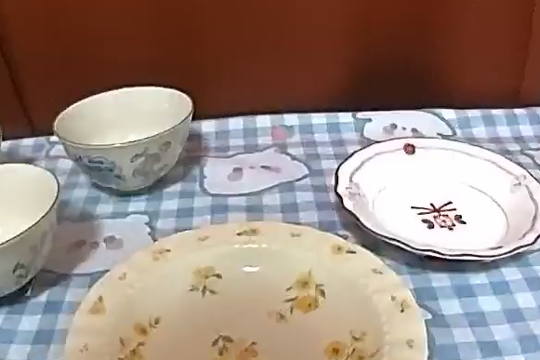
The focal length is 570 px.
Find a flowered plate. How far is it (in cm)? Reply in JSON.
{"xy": [250, 353], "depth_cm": 34.5}
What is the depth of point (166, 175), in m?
0.55
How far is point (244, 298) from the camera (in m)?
0.38
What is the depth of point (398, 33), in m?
0.56
